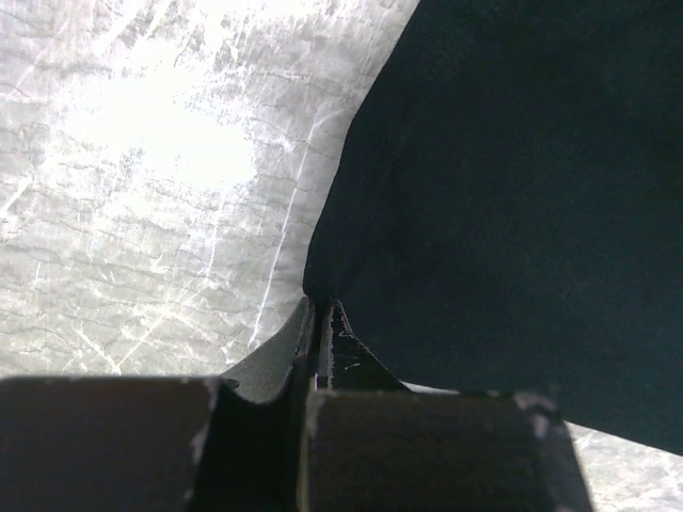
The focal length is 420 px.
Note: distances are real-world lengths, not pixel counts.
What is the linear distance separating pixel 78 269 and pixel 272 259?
71 millimetres

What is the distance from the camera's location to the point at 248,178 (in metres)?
0.14

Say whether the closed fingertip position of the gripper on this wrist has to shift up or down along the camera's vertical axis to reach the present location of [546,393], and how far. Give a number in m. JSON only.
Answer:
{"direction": "down", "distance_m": 0.049}

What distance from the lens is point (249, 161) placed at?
0.14 metres

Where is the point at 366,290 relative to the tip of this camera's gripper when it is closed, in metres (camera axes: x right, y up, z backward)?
(0.017, 0.005, -0.023)

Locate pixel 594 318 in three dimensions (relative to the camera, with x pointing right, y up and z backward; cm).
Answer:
(11.5, -2.7, -18.7)

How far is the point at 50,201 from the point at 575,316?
0.21 metres

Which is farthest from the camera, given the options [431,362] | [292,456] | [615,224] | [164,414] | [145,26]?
[431,362]

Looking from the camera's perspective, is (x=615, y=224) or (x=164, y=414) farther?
(x=615, y=224)

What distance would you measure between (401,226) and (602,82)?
8.2cm

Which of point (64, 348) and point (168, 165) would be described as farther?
point (64, 348)

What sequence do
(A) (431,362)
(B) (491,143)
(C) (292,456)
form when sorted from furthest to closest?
(A) (431,362), (B) (491,143), (C) (292,456)

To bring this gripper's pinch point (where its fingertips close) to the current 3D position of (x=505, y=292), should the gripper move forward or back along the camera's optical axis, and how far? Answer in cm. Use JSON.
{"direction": "forward", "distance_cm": 2.8}

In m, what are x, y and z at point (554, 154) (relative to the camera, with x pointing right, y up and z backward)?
(0.077, 0.038, -0.149)

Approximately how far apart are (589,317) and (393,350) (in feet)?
0.29

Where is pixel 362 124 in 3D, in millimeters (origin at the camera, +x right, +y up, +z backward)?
(7, 44, -138)

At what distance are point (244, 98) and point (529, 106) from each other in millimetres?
94

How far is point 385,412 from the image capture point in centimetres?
3.2

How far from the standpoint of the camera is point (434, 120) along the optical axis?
0.463 feet

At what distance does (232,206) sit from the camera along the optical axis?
0.473ft

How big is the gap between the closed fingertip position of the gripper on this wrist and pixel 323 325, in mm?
33

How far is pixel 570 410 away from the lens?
210 millimetres

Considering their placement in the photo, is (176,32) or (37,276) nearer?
(176,32)

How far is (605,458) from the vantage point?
21.9cm

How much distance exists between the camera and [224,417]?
0.04 meters

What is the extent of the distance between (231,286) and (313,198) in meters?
0.05

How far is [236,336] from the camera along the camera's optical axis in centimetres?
16.9
